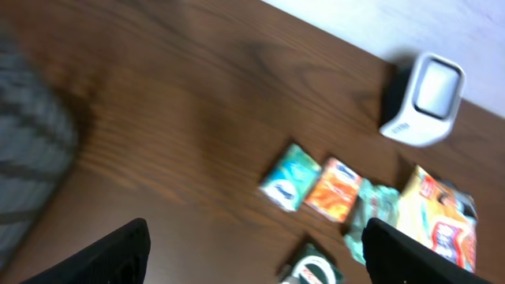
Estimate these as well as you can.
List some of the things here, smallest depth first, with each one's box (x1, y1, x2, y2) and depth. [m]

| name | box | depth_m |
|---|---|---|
| teal snack packet | [260, 144, 321, 211] | 0.330 |
| orange snack packet | [305, 158, 362, 222] | 0.346 |
| green plastic packet | [344, 179, 400, 264] | 0.349 |
| yellow red snack bag | [396, 166, 477, 272] | 0.357 |

